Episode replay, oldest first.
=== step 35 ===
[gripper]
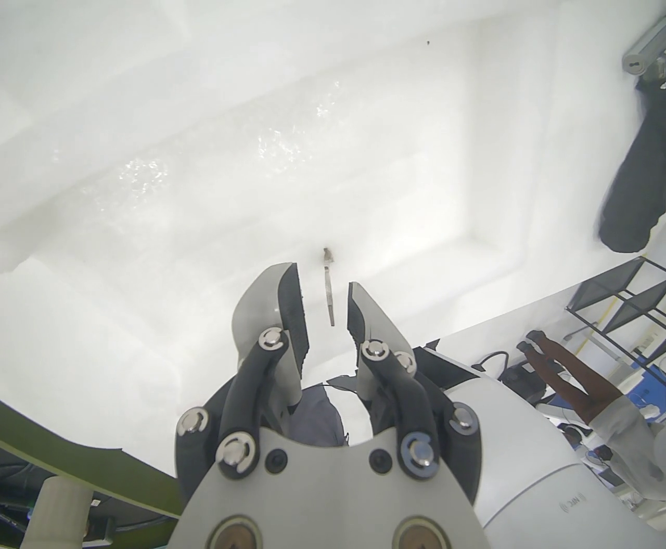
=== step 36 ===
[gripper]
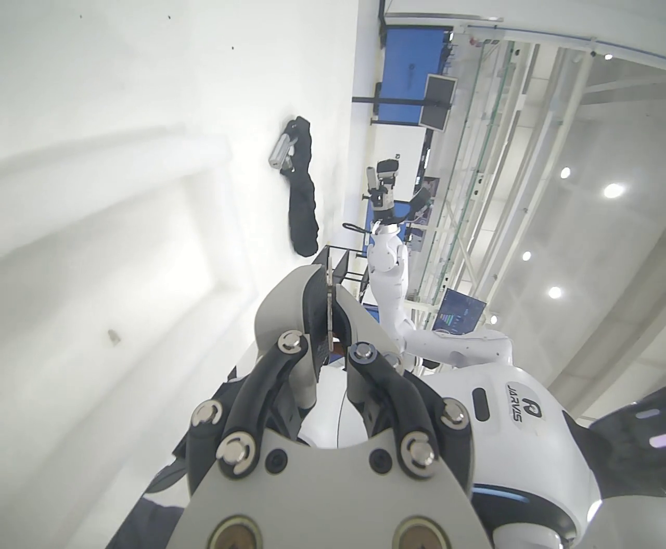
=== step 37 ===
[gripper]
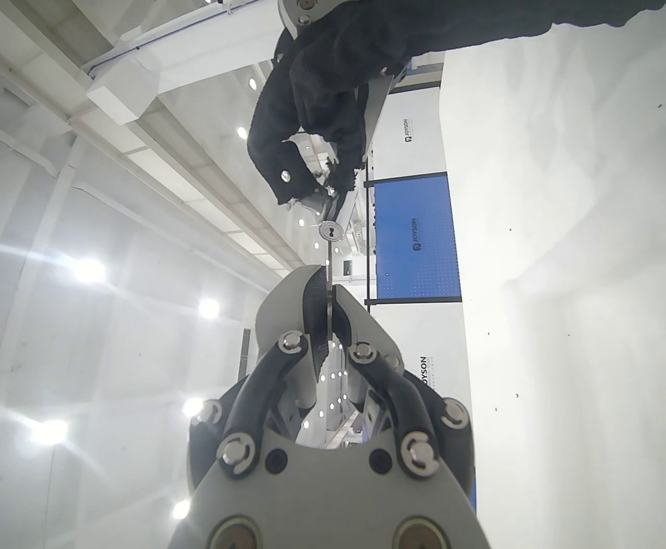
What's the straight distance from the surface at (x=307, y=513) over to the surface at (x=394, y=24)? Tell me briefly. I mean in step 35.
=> About 16.5 centimetres apart.
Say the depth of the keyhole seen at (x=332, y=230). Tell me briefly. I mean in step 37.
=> Close to 15.8 centimetres.
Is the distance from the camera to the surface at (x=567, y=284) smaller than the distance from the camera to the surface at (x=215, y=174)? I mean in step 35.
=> no
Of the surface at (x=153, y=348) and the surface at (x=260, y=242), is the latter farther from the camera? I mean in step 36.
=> yes
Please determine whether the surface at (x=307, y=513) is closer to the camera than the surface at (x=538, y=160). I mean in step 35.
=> yes
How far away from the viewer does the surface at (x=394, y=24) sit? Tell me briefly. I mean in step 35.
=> It's roughly 9.6 centimetres from the lens.
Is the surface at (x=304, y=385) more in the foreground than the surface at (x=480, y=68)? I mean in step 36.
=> yes
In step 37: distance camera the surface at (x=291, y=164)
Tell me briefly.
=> Depth: 15.5 centimetres.
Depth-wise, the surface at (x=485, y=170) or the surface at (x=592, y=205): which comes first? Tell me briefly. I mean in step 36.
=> Looks like the surface at (x=592, y=205).
